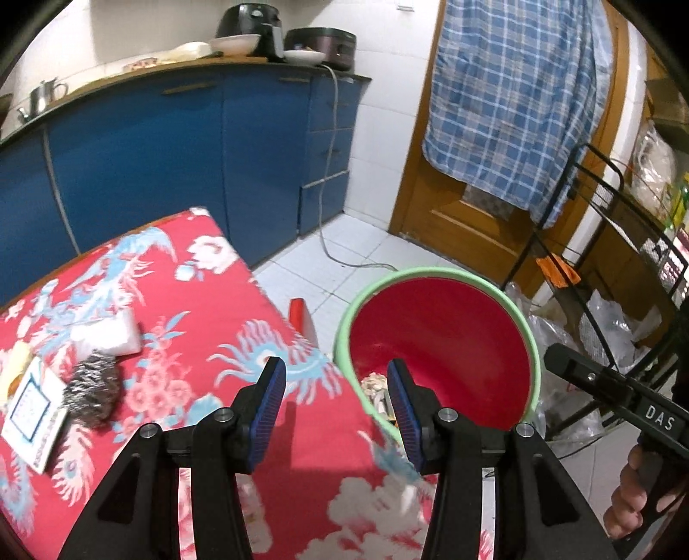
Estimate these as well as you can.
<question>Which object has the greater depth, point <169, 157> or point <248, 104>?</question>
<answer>point <248, 104></answer>
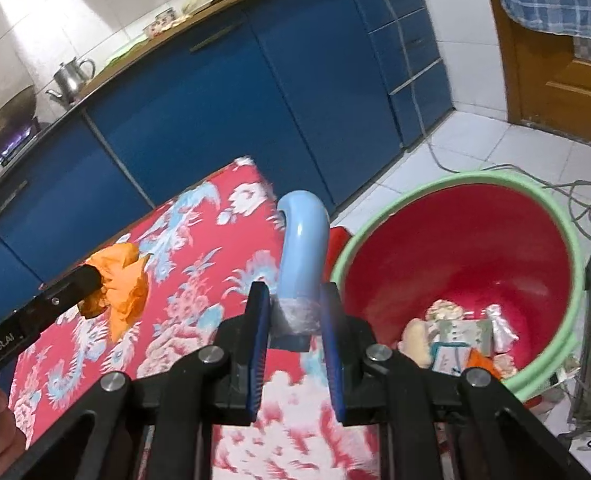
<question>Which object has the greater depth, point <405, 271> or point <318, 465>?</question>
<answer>point <405, 271></answer>
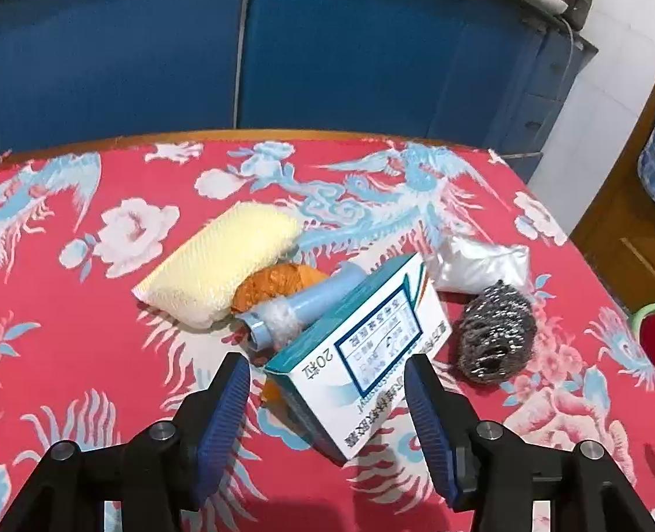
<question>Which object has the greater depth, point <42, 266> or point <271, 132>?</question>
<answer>point <271, 132></answer>
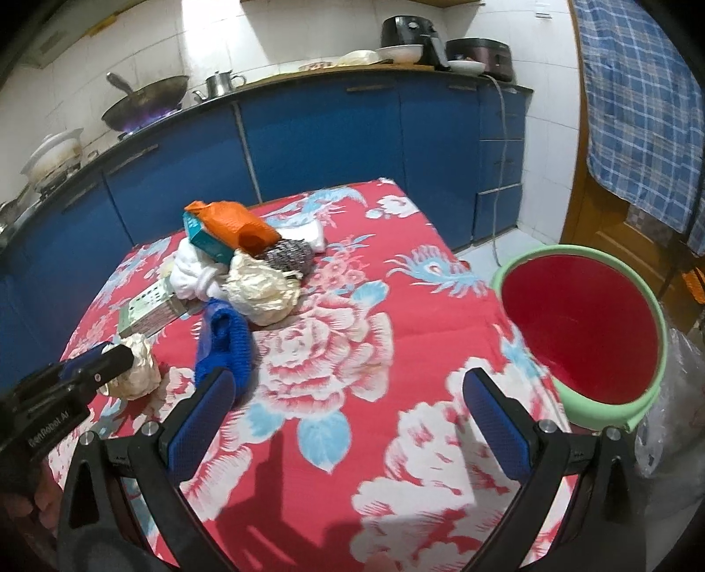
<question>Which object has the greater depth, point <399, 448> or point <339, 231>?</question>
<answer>point <339, 231></answer>
